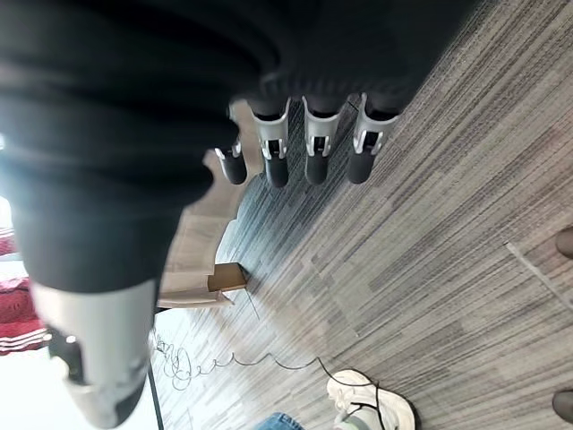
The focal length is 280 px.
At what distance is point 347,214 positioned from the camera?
2.715 feet

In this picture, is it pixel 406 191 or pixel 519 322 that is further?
pixel 406 191

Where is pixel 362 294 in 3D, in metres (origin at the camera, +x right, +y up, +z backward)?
(0.252, -0.186, -0.808)

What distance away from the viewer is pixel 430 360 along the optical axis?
67.0 centimetres

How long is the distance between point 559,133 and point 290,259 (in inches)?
30.01

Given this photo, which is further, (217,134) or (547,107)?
(547,107)

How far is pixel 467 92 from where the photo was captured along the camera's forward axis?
576 mm

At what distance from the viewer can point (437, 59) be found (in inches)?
3.17

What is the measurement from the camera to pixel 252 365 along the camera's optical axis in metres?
1.307

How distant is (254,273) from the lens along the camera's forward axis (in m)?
1.244

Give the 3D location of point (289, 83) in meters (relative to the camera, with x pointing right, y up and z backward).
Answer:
(0.004, 0.037, -0.071)

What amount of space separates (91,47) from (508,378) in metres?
0.772

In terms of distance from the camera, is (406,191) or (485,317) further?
(406,191)

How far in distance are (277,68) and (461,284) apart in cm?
69.1

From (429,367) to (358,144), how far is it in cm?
72.1

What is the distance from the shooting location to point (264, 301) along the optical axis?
119.5 centimetres

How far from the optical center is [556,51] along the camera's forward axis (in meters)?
0.465

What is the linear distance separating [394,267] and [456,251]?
0.149m

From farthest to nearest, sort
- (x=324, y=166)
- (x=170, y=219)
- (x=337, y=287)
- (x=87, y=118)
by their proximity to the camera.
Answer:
(x=337, y=287), (x=324, y=166), (x=170, y=219), (x=87, y=118)

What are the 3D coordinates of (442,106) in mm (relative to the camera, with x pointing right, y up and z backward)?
(365, 267, -613)

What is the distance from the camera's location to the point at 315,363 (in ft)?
3.197

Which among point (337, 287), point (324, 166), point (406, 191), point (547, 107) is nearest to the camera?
point (324, 166)

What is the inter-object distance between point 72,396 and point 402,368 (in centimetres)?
82.1
